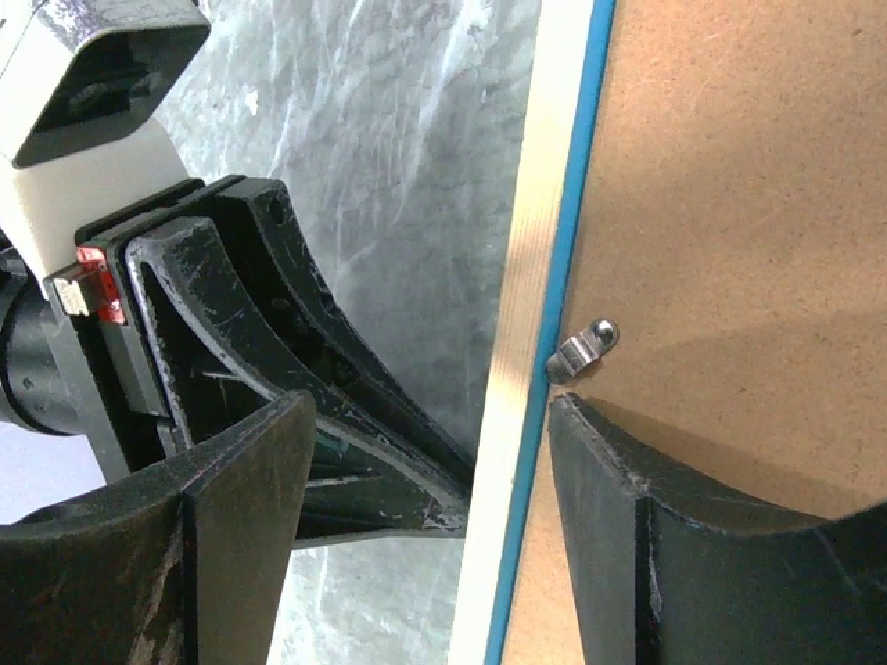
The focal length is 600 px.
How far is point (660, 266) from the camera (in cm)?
13.5
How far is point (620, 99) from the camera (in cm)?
13.7
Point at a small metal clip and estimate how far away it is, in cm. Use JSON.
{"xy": [581, 349], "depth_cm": 14.7}
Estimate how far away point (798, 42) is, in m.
0.11
